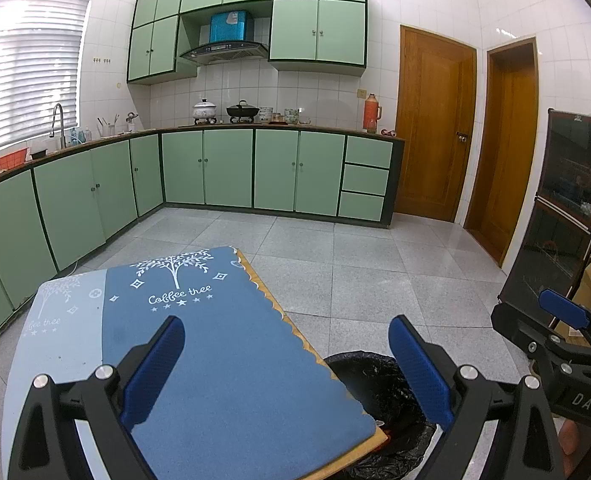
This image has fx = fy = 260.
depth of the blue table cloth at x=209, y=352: 357 mm
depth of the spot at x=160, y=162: 2192 mm
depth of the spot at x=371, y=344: 1027 mm
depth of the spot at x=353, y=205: 2139 mm
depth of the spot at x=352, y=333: 1086 mm
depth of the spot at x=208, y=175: 2204 mm
